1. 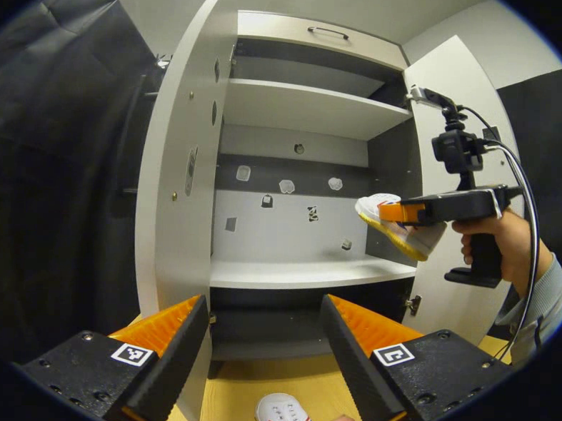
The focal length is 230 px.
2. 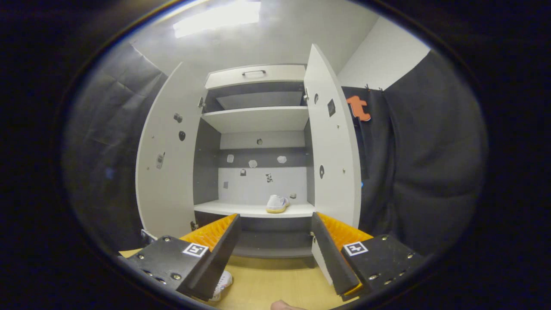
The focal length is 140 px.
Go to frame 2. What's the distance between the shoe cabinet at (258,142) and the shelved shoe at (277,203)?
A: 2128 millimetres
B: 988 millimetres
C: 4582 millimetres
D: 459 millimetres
D: 459 millimetres
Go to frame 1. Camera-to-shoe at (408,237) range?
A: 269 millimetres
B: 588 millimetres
A: 269 millimetres
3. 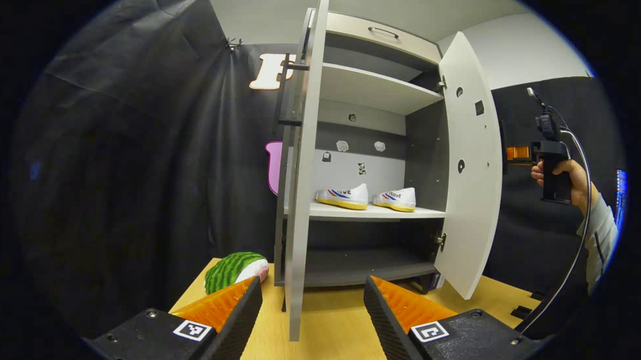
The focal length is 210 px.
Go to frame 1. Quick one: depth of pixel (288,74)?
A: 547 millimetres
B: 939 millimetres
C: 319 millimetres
A: 547 millimetres
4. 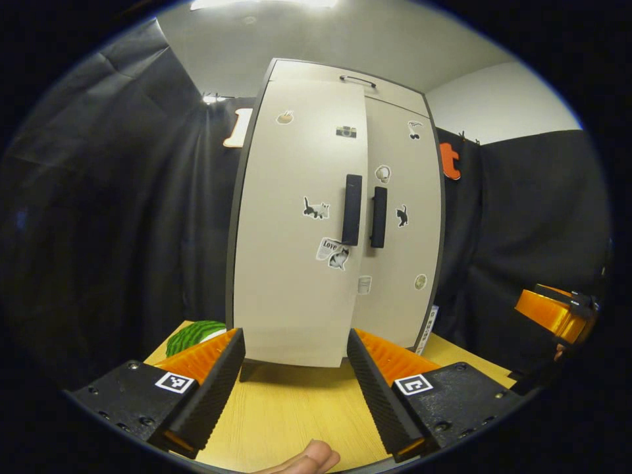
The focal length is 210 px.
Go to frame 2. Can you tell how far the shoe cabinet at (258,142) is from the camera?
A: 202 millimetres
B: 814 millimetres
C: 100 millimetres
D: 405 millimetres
B: 814 millimetres
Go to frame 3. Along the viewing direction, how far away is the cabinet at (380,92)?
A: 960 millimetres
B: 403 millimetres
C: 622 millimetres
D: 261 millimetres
C: 622 millimetres
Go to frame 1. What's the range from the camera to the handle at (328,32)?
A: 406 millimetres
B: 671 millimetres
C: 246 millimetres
A: 406 millimetres
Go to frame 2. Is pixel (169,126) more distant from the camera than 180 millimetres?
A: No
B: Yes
B: Yes
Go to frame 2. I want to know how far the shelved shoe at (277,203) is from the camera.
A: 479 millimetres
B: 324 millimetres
A: 479 millimetres
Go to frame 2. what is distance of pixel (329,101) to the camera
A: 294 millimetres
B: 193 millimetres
A: 294 millimetres
